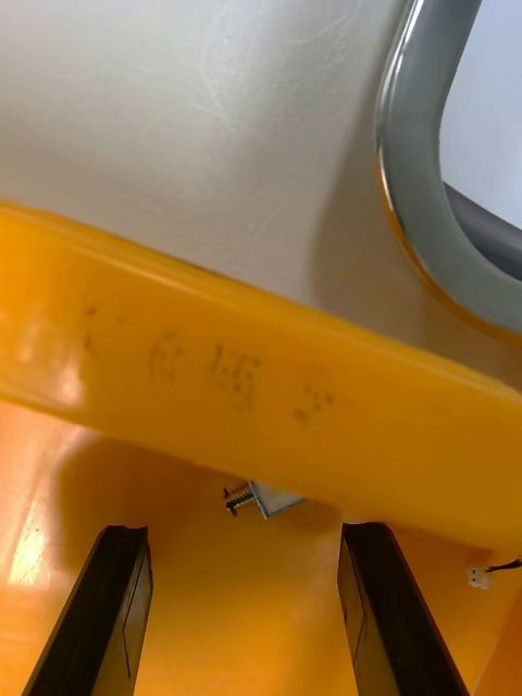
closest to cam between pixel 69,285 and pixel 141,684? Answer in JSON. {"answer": "pixel 69,285"}
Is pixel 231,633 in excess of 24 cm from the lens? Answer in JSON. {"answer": false}
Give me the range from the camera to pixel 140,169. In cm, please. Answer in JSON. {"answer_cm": 10.0}
